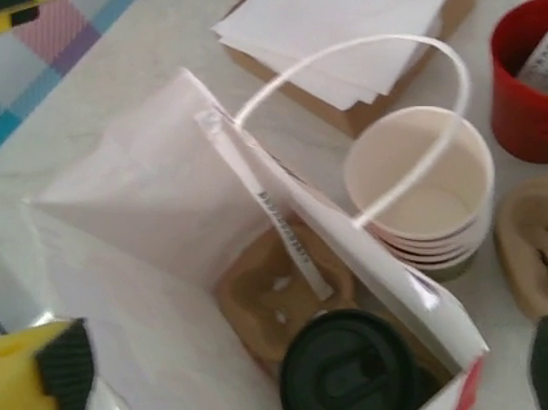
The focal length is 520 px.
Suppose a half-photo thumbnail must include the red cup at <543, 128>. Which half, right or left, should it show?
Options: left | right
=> right
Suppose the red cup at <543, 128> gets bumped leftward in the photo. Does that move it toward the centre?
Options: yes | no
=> yes
